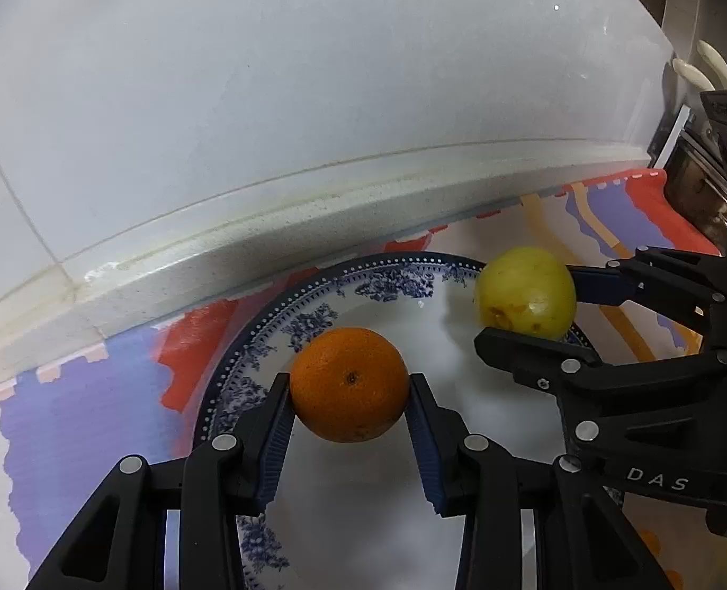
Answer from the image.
Q: Distance, the point at (266, 414) to the point at (509, 270), in metres? Round it. Answer in JSON.
A: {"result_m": 0.11}
Q: Tell me the distance from the viewpoint to the point at (472, 423). In metres, please. Round it. Answer in JSON.
A: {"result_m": 0.14}
Q: The point at (472, 423) from the point at (478, 67), distance, in metres? Round it. Answer in JSON.
A: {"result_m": 0.19}
Q: Which of the point at (266, 414) and the point at (136, 441) is at the front, depth-wise? Answer in JSON.
A: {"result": "point at (266, 414)"}
